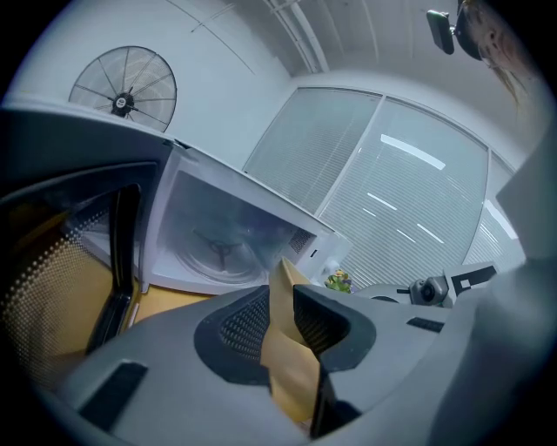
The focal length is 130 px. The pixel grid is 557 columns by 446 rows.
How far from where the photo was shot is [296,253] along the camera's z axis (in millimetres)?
311

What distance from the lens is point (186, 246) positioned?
0.846ft

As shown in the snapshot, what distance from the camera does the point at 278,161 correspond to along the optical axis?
4.142 feet

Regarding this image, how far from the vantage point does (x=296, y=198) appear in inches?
43.27

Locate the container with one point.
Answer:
(291, 366)

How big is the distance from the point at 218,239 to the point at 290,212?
24.5 cm

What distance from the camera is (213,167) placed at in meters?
0.141

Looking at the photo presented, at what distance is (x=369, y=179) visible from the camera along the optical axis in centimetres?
80.8

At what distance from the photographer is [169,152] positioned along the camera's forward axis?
0.325ft

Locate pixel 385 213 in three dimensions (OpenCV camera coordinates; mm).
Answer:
(700, -52, 731)

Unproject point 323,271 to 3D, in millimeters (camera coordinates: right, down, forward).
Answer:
(112, 126, 313)

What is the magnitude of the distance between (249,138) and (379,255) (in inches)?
67.04

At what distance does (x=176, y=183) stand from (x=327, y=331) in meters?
0.214

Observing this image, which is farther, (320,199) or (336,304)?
(320,199)

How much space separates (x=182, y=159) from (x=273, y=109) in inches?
71.82

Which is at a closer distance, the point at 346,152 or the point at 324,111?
the point at 346,152

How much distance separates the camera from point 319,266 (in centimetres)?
31.3
